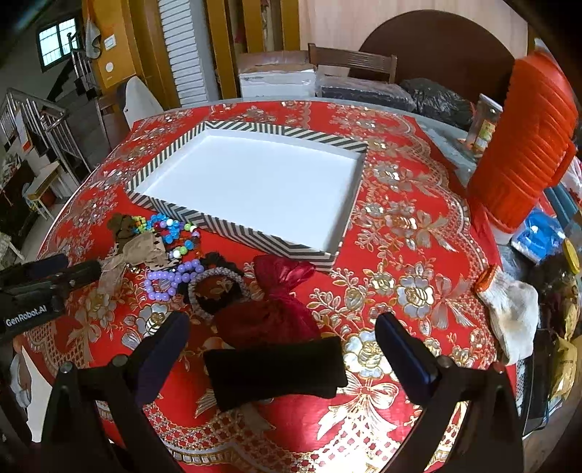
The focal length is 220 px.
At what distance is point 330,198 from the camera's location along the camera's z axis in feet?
0.920

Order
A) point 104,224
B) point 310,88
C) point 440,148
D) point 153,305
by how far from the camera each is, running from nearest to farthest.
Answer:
1. point 153,305
2. point 104,224
3. point 440,148
4. point 310,88

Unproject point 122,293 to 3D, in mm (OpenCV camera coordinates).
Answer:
(-192, 54, 216)

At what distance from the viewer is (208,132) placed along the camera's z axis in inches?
15.73

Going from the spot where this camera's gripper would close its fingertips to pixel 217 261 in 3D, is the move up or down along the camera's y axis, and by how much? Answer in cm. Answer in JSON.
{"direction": "up", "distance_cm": 2.4}

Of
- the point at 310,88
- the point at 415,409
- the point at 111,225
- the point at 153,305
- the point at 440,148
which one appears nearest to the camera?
the point at 415,409

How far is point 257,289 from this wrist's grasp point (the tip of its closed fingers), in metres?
0.090

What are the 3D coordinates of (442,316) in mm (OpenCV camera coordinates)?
(171, 71, 183)

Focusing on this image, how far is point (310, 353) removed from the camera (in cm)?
15.2

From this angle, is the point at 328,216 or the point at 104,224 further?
the point at 104,224

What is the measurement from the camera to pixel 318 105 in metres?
0.493

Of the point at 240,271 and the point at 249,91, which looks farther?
the point at 249,91

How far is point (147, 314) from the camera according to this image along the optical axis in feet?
0.662

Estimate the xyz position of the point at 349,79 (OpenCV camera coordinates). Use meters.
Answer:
(0.255, -0.637, 0.628)

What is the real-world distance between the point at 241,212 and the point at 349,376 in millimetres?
220

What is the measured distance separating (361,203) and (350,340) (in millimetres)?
176

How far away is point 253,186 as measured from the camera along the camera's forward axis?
0.300 metres

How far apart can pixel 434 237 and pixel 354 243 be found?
11.7cm

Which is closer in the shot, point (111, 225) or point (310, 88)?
point (111, 225)

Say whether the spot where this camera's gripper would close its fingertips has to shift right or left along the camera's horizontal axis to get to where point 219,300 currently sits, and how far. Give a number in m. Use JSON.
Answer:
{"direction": "left", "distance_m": 0.060}

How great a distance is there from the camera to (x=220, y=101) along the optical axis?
575 mm

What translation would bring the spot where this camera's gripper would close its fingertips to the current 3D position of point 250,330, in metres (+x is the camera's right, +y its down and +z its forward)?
(-0.026, 0.029, 0.040)

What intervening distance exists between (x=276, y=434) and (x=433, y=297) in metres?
0.204

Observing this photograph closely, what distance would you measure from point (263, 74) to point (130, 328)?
75.7 centimetres

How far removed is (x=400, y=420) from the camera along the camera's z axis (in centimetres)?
13.2

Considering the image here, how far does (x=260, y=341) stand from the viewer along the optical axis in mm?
162

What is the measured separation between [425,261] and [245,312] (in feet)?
0.682
